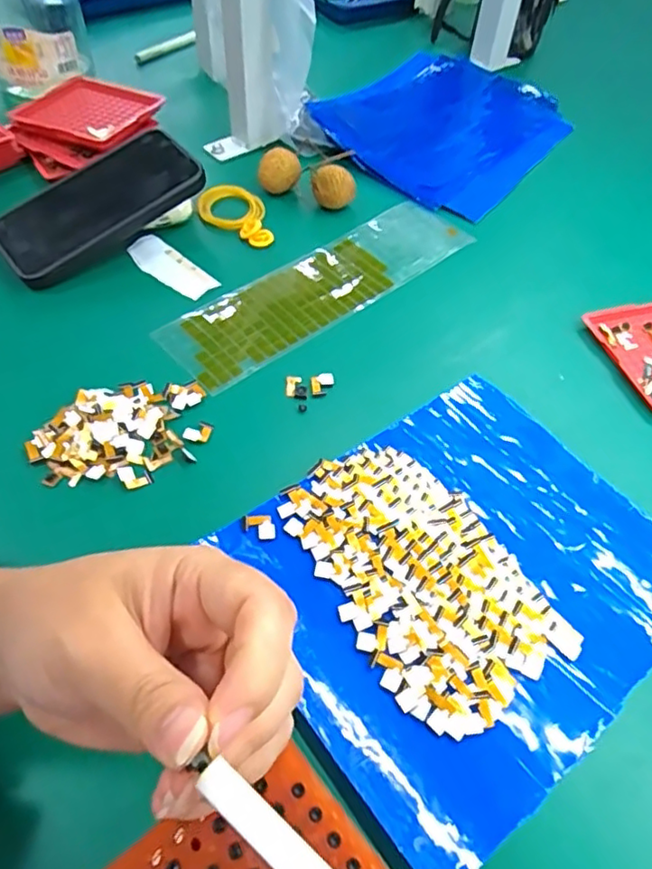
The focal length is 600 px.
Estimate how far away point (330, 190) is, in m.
0.502
